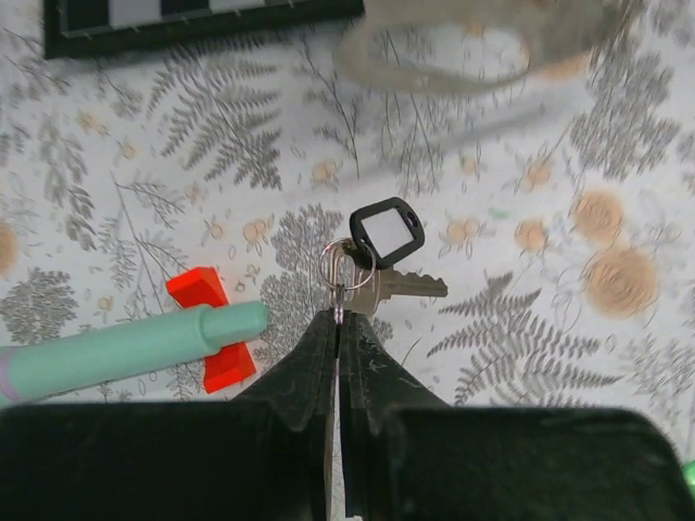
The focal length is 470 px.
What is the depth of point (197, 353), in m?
0.277
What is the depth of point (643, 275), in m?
0.269
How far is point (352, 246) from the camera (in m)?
0.151
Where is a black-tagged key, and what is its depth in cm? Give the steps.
Position in the image: (386, 228)
Edges: (365, 207), (399, 260)
Size in the image = √((399 - 365)² + (260 - 207)²) = 63 px
Real size ≈ 2.2 cm
Distance from the camera = focal length × real size / size in the image = 470 × 2.2 / 63 = 16.4 cm
